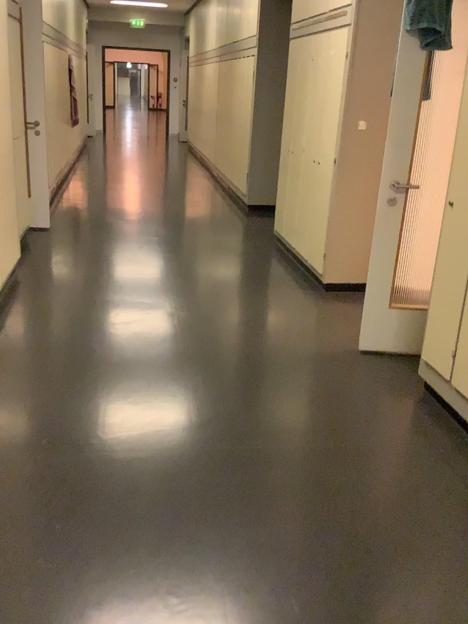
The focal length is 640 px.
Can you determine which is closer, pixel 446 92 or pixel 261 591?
pixel 261 591

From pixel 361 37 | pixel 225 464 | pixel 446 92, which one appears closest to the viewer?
pixel 225 464

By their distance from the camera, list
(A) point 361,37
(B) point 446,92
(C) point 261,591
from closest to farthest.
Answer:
1. (C) point 261,591
2. (B) point 446,92
3. (A) point 361,37

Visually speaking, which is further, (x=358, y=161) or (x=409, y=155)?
(x=358, y=161)

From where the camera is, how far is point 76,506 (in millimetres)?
2267

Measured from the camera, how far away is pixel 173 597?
1902 millimetres

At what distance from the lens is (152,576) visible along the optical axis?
198 centimetres

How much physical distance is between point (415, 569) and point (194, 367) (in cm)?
163

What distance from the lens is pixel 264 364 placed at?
11.5ft

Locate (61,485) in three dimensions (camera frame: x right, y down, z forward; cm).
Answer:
(-64, 64, 238)

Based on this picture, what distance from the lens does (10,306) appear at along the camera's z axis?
403 cm

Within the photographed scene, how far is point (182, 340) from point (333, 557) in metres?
1.86

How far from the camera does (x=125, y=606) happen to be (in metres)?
1.86

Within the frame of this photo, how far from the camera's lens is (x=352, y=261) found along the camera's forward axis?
15.4ft

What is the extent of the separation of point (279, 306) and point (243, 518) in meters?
2.24

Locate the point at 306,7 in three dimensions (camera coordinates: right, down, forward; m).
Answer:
(0.56, -2.32, 4.87)

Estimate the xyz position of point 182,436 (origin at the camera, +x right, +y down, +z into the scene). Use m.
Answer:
(-0.22, 0.53, 2.75)

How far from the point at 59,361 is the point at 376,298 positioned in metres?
1.77

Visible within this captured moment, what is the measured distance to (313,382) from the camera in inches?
131

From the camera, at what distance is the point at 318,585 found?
1.99 meters

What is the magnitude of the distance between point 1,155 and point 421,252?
292 centimetres

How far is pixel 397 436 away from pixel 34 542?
5.19ft

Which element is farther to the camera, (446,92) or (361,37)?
(361,37)
